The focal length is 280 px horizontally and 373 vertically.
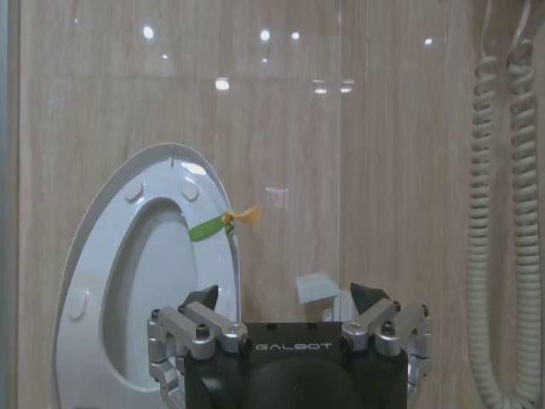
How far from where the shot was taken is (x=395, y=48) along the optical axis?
1.830 ft

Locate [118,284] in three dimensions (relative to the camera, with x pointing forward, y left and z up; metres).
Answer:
(0.595, 0.342, -0.122)

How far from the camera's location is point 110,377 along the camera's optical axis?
542 mm

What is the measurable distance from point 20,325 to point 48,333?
0.312 feet

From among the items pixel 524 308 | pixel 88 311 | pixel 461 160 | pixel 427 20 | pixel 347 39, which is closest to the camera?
pixel 524 308

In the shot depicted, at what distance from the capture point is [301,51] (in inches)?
36.05

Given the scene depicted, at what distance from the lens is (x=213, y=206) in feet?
1.996

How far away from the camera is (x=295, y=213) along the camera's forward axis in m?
0.931

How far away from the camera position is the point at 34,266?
0.889m

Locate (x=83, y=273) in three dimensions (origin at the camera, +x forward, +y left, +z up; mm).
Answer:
(569, 401, -99)

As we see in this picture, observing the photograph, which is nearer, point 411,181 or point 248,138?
point 411,181

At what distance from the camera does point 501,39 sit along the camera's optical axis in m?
0.278

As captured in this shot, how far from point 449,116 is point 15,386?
4.268ft

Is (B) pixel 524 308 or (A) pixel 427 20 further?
(A) pixel 427 20

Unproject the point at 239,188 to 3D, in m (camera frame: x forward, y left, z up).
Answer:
(0.920, 0.121, 0.052)

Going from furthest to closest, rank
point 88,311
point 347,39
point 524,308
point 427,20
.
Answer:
point 347,39
point 88,311
point 427,20
point 524,308

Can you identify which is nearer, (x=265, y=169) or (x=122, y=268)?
(x=122, y=268)

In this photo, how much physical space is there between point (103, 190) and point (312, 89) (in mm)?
650

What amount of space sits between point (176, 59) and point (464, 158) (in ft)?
2.780

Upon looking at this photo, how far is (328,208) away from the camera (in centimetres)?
93.3

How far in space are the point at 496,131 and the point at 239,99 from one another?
0.744 m

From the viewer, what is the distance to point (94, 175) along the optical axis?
2.936ft

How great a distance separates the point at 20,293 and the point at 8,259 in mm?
90
